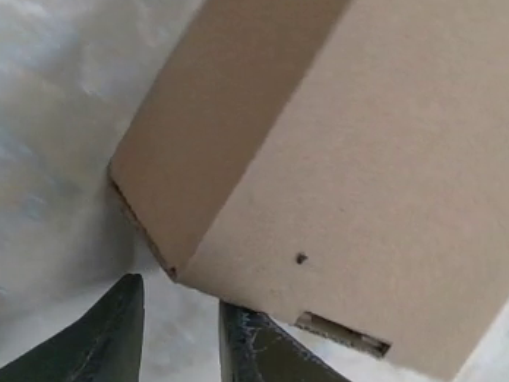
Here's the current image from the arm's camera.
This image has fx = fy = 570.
find the forward offset of the box at 432,32 from the fingertips along the approach axis
Answer in millimeters. A rough figure will do.
Answer:
Close to 9 millimetres.
can u tell if the box at 432,32 is left or right of gripper
Answer:
From what I can see, right.
